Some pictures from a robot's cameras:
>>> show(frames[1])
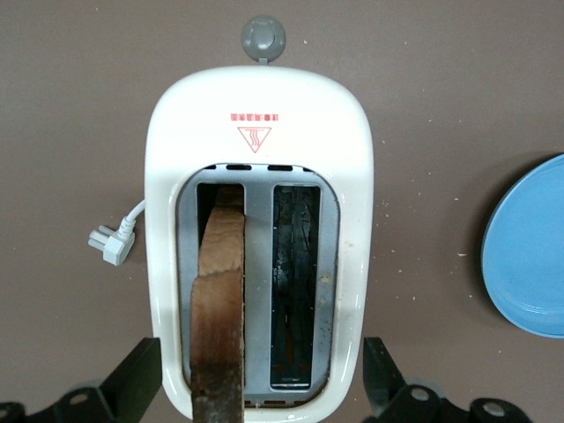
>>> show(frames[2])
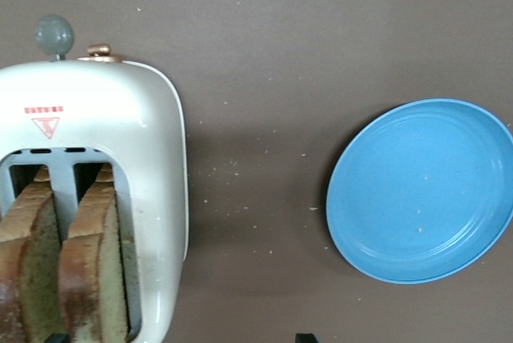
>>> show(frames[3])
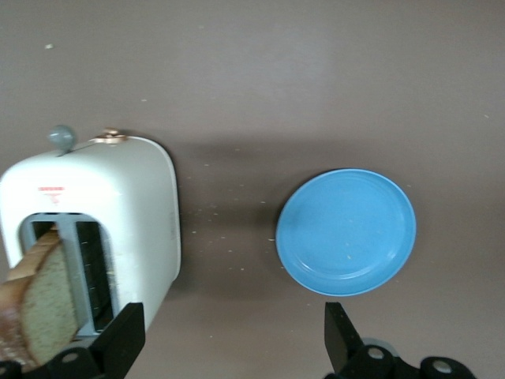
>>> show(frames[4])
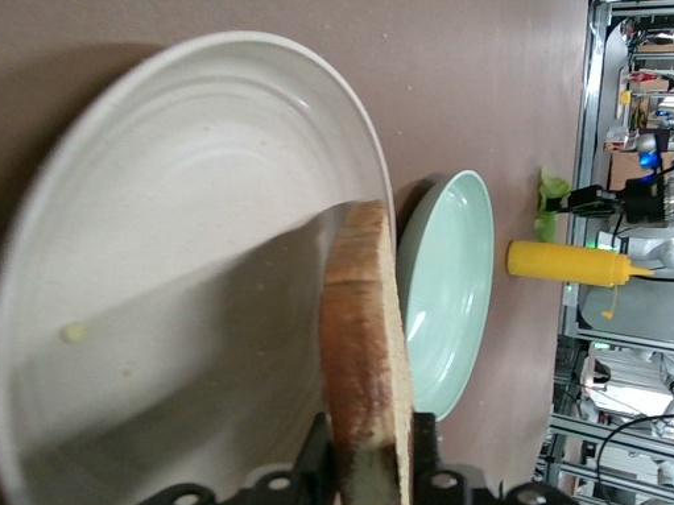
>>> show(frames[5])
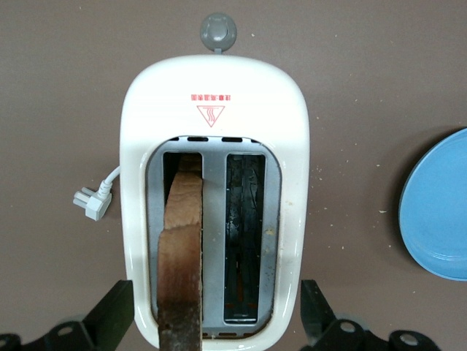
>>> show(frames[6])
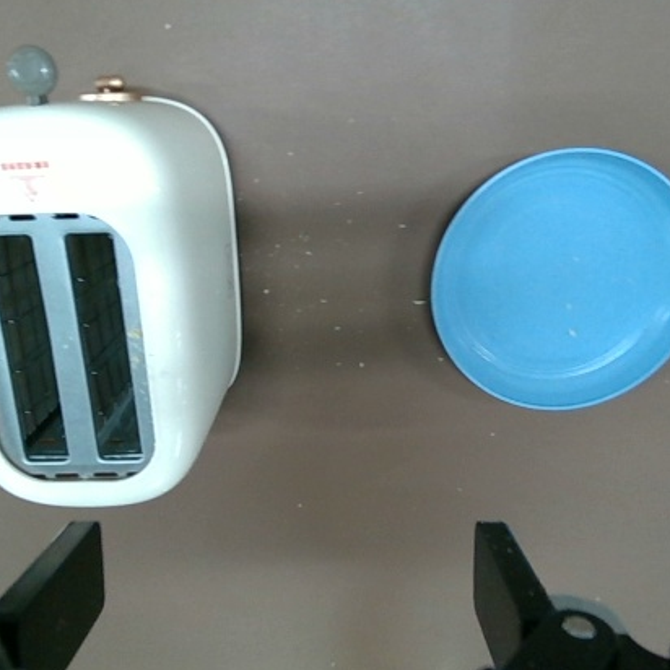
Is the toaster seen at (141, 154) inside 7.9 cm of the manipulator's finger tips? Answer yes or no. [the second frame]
no
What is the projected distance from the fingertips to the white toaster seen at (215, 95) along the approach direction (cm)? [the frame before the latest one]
1.6 cm
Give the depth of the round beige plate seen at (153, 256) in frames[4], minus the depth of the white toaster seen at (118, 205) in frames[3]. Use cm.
-11.5 cm
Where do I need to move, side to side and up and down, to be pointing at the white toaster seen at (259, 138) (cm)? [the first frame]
0.3 cm to the left, then 10.0 cm up
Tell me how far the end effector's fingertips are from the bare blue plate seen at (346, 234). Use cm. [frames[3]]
32.4 cm
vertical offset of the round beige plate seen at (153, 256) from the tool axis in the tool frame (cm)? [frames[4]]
5.9 cm up
